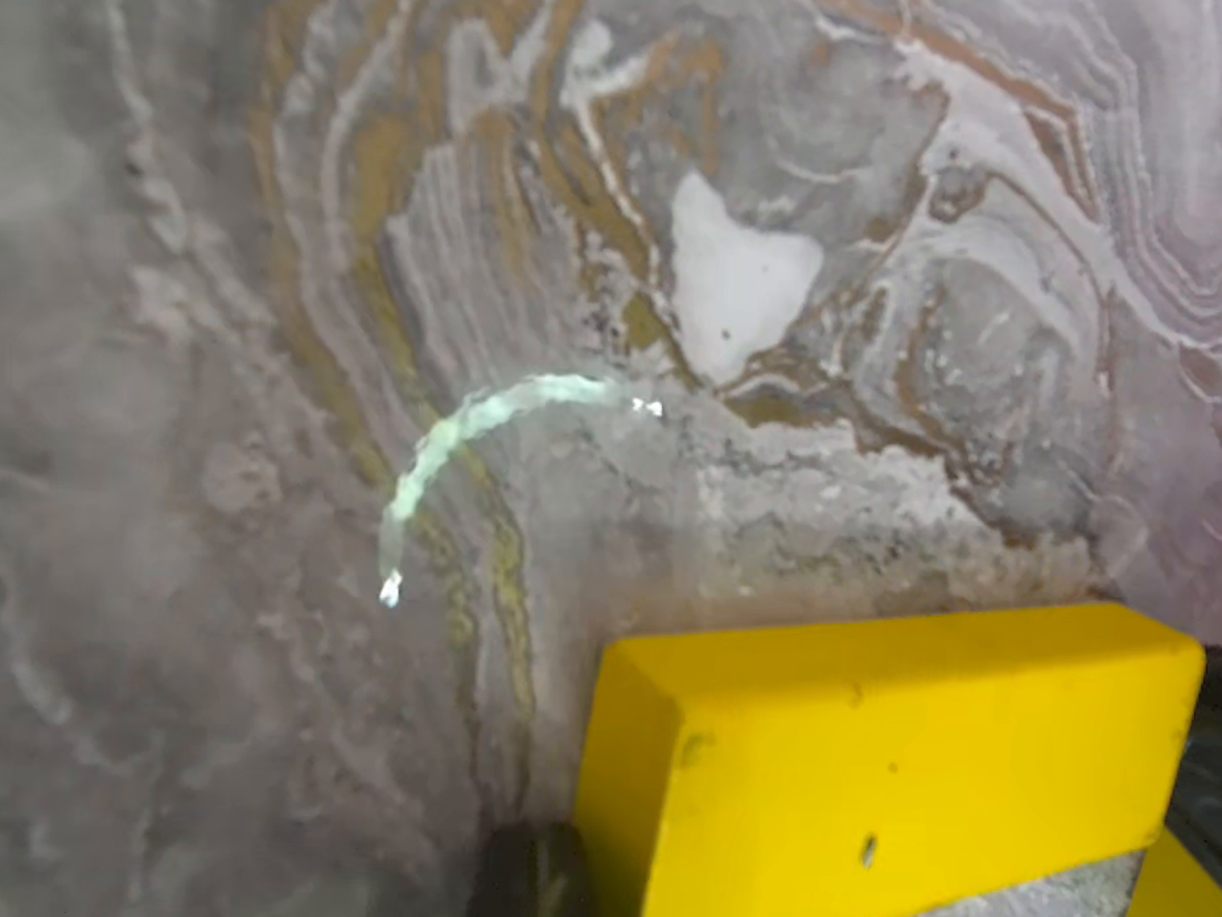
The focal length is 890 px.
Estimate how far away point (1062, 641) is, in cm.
11.5
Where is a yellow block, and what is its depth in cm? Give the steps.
Location: (831, 774)
Edge pixels: (856, 623), (937, 905)
Size in the image = √((937 − 856)² + (905 − 623)²) = 293 px
Actual size ≈ 3.3 cm
Depth = focal length × actual size ÷ size in the image = 890 × 3.3 ÷ 293 = 10.0 cm
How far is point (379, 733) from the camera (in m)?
0.086
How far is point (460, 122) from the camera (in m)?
0.078
